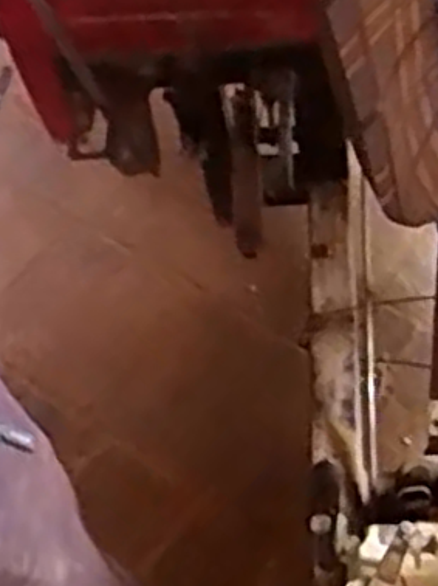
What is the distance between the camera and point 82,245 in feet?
4.98

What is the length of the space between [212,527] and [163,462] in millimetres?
105

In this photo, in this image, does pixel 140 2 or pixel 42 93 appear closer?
pixel 140 2

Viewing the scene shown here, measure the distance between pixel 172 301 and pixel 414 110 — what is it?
79.5 centimetres

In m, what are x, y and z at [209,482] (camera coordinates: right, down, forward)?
(-0.010, 0.231, 1.258)

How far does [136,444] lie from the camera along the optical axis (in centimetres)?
131.3

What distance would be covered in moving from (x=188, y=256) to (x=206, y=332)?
13.8 cm

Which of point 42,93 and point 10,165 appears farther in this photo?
point 10,165

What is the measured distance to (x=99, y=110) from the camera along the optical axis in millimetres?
1026

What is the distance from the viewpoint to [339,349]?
1.07 meters

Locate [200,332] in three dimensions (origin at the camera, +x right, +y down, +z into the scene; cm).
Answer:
(-2.4, 5.4, 141.3)

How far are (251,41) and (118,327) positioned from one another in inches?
23.80

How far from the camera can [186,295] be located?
57.37 inches

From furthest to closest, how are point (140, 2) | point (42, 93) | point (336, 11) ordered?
1. point (42, 93)
2. point (140, 2)
3. point (336, 11)

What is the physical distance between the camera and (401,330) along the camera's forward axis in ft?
4.53

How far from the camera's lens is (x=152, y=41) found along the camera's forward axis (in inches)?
37.81

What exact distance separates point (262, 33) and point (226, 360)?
0.56 metres

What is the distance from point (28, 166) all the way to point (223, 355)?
469mm

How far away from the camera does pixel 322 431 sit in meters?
1.02

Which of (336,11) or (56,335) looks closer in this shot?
(336,11)

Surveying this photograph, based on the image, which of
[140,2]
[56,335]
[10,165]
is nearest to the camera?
[140,2]

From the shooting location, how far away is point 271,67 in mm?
1032

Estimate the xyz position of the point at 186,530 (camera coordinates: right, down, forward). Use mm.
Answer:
(-38, 289, 1264)
